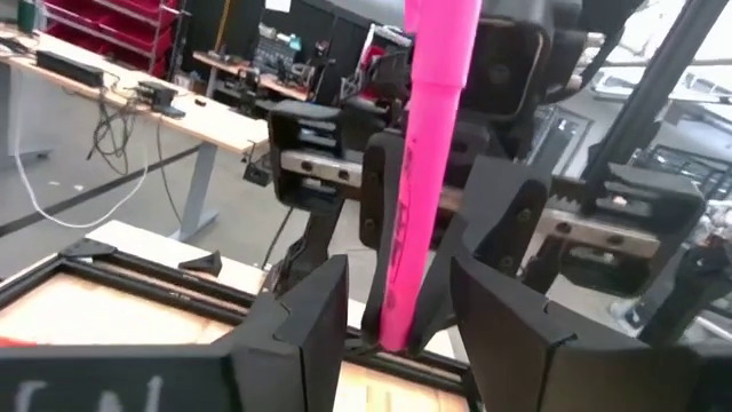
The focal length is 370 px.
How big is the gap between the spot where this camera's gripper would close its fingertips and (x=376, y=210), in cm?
6.3

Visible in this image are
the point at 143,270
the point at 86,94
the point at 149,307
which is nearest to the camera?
the point at 149,307

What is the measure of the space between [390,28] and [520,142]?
5000 millimetres

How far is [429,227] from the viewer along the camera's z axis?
92 mm

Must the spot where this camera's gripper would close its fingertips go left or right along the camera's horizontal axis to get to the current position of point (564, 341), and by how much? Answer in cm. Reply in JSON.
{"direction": "right", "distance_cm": 2.1}

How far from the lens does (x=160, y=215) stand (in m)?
2.401

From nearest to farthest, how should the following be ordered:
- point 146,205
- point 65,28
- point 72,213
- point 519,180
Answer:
point 519,180 < point 72,213 < point 146,205 < point 65,28

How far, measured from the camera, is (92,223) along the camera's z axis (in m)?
2.075

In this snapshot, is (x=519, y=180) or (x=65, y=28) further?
(x=65, y=28)

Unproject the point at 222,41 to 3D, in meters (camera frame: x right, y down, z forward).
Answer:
(-1.828, -2.087, 4.584)

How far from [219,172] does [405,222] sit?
3.615 m

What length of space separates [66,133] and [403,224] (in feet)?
12.456

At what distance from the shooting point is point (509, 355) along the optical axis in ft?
0.237

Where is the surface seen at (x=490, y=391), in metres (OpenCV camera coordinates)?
(0.027, 0.041, 0.082)

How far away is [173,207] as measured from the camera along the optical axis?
8.330ft

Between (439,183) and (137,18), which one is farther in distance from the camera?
(137,18)

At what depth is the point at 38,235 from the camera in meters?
1.859

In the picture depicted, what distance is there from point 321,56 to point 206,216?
9.620ft

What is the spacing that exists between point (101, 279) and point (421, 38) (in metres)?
0.707

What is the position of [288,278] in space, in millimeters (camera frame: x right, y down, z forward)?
(-126, 109, 580)

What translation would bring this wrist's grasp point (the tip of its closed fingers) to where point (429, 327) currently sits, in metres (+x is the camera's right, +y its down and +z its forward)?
(0.008, 0.017, 0.004)

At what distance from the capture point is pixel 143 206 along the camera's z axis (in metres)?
2.421

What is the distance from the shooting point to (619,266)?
0.543ft

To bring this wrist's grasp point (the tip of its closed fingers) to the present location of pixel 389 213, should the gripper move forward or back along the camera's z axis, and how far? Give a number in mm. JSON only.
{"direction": "forward", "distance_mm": 35}

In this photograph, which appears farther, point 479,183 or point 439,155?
point 479,183

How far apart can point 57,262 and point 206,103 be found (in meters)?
1.876

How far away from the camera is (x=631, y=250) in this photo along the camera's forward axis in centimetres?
15.2
